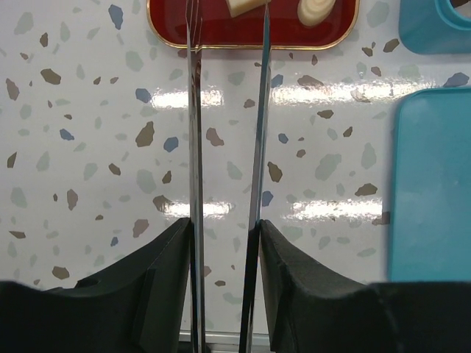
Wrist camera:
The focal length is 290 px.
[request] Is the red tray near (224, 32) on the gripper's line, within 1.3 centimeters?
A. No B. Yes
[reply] A
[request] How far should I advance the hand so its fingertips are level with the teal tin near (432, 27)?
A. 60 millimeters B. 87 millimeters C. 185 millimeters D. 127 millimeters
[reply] D
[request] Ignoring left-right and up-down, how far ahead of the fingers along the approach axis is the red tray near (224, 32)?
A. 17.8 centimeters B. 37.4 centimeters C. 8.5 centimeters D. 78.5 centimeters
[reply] A
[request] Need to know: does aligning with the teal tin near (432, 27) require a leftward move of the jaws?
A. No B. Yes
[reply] A
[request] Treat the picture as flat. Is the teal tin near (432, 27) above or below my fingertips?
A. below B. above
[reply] B
